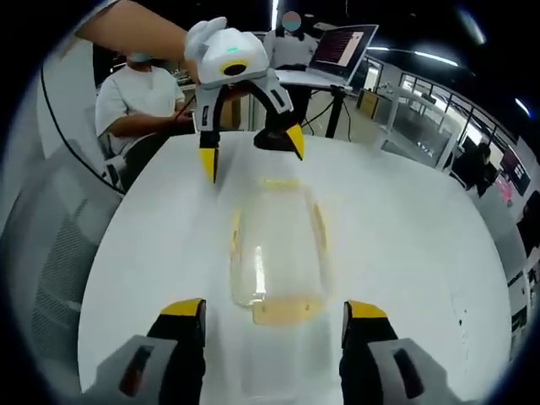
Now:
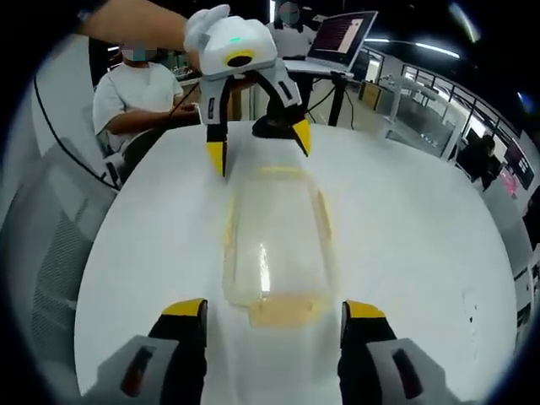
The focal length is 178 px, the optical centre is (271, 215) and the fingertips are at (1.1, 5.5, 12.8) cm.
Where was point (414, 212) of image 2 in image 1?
[406, 221]
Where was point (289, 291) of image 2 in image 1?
[288, 293]
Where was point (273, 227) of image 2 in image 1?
[272, 234]
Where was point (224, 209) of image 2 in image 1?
[224, 216]
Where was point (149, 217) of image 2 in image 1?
[155, 221]
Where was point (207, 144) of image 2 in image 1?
[200, 150]
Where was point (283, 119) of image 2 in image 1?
[280, 130]
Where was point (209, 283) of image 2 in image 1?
[211, 284]
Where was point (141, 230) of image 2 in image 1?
[146, 234]
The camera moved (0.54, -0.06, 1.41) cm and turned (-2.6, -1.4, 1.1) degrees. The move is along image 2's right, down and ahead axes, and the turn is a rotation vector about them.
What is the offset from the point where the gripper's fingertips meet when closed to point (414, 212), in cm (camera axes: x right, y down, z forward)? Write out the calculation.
Same point in image 1: (406, 221)
Lens distortion: too large to triangulate
Depth by eye ~ 23.2 cm
Right of the camera ~ 24.6 cm
Down from the camera ~ -0.6 cm
From the fingertips = (right, down, depth) - fingertips = (24.6, -0.6, 23.2) - (1.1, 5.5, 12.8) = (23.5, -6.1, 10.4) cm
Between the fingers? no
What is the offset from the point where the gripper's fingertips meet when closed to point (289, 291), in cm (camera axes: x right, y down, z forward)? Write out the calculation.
Same point in image 1: (288, 293)
Lens distortion: small
Corrected for the turn = (288, 293) rotated by (2.6, 1.4, -1.1) degrees = (293, 283)
Disparity in y = 283 - 291 = -8 px, too small to triangulate
Depth by eye ~ 15.8 cm
Right of the camera ~ 1.7 cm
Down from the camera ~ 7.2 cm
From the fingertips = (right, down, depth) - fingertips = (1.7, 7.2, 15.8) - (1.1, 5.5, 12.8) = (0.6, 1.7, 3.0) cm
Between the fingers? no
